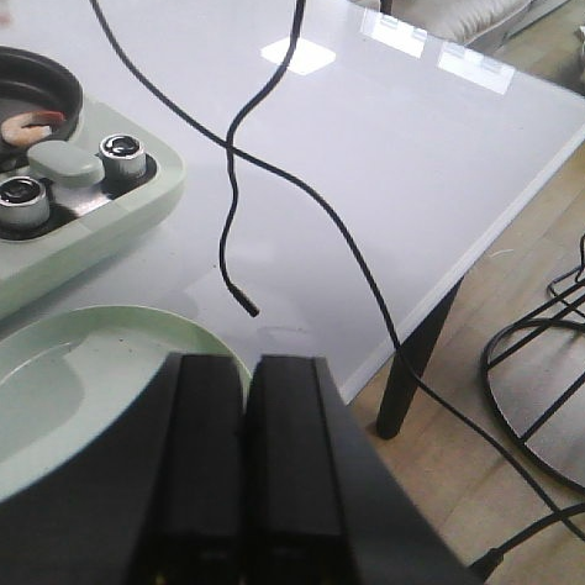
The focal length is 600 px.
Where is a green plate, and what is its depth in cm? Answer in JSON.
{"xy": [37, 406], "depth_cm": 37.1}
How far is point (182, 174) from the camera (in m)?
0.46
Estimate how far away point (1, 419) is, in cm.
36.2
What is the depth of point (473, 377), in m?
1.45
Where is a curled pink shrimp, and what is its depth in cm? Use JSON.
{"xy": [32, 120], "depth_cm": 47.9}
